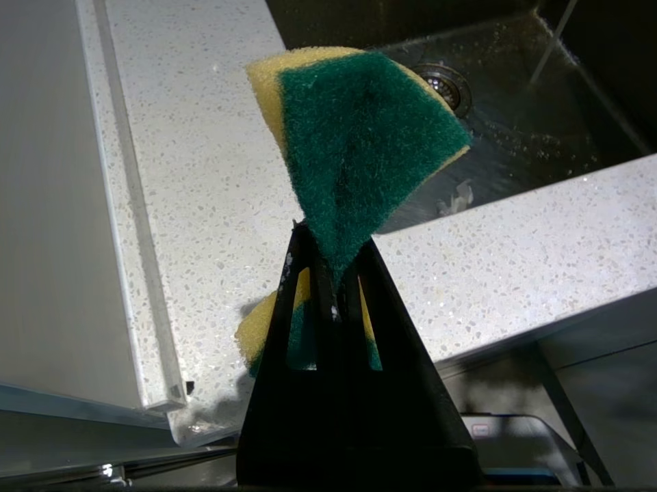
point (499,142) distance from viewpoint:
24.6 in
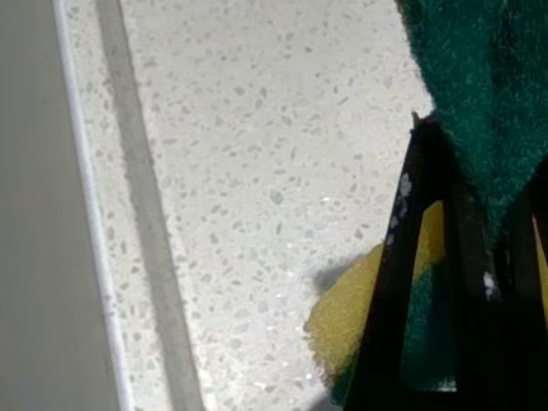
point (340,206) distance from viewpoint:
11.8 in
